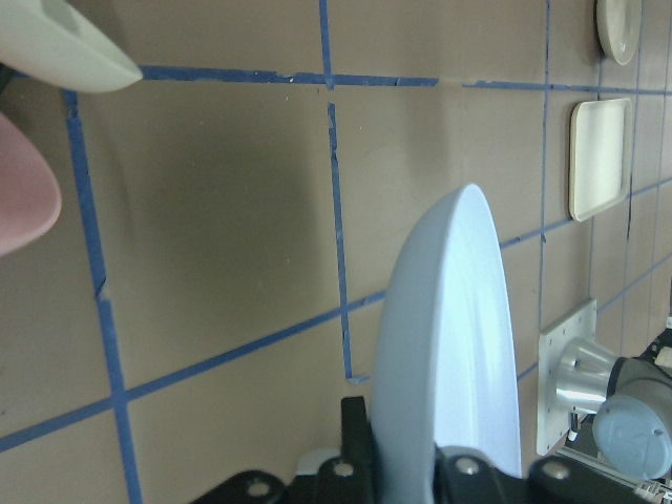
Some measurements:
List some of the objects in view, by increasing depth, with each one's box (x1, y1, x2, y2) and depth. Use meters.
- white round plate: [371, 185, 521, 504], 0.209 m
- pink bowl: [0, 113, 61, 256], 0.251 m
- white round plate: [596, 0, 642, 65], 0.979 m
- white rectangular tray: [569, 98, 633, 222], 0.988 m

